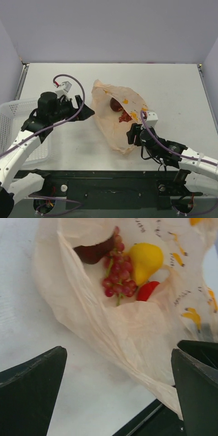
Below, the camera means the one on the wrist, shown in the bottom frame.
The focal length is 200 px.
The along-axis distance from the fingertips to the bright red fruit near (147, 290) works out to 22cm.
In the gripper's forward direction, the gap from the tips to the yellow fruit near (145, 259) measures 24cm.
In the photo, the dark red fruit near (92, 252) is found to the left of the gripper.
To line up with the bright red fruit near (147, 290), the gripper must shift right.
